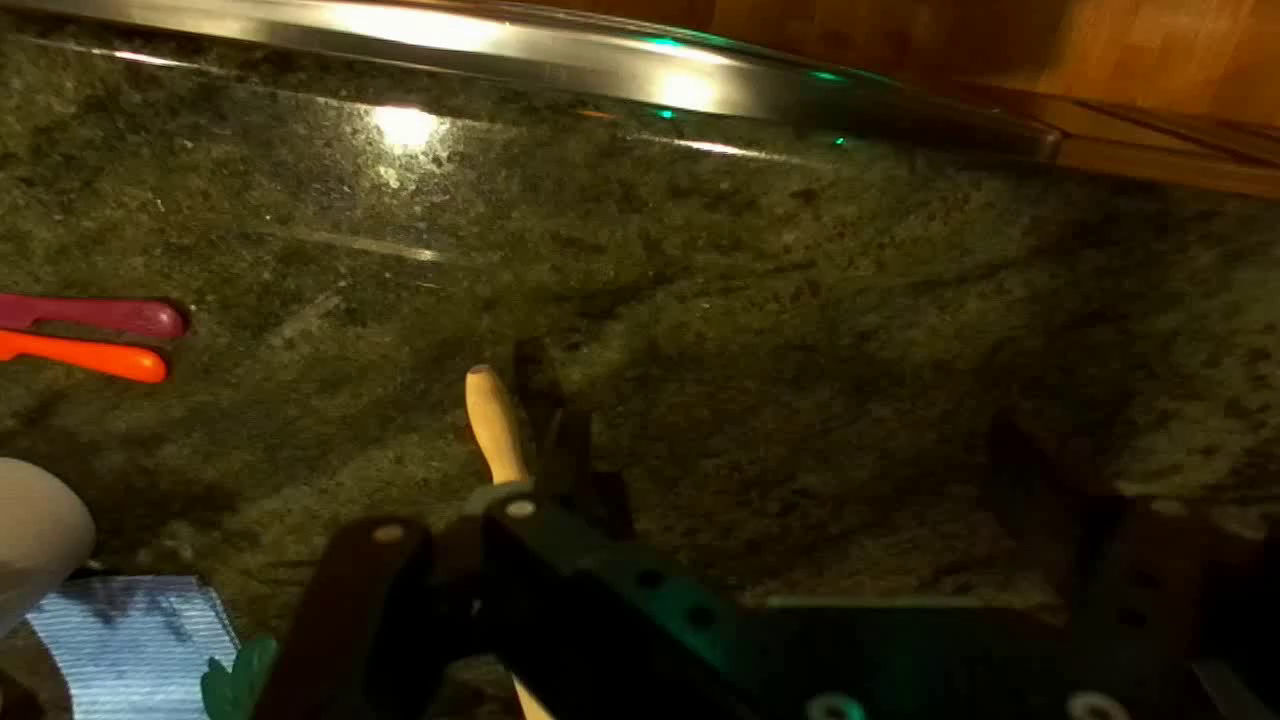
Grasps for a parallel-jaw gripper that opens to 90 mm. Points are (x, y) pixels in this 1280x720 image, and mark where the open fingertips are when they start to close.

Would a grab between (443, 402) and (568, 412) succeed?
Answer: Yes

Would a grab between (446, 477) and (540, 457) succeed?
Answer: No

